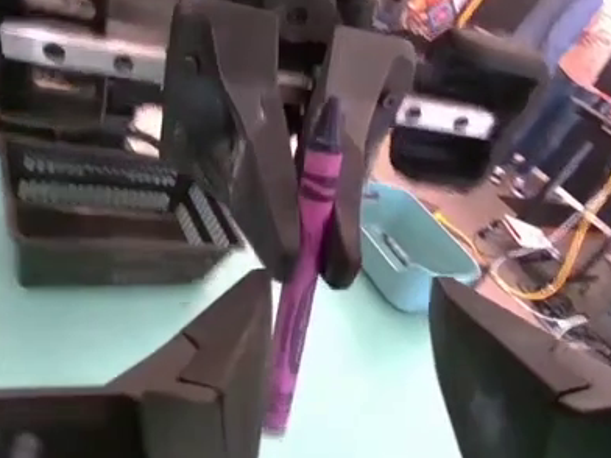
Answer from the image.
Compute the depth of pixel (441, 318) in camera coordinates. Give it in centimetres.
9.5 centimetres or so.
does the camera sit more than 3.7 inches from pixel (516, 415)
No.
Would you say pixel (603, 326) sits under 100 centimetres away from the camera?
No.
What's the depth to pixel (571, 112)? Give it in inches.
114.8 inches from the camera.
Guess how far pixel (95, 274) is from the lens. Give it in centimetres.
I'd estimate 34.1 centimetres.
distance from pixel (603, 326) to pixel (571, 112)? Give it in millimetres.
About 1238 millimetres, straight-line.
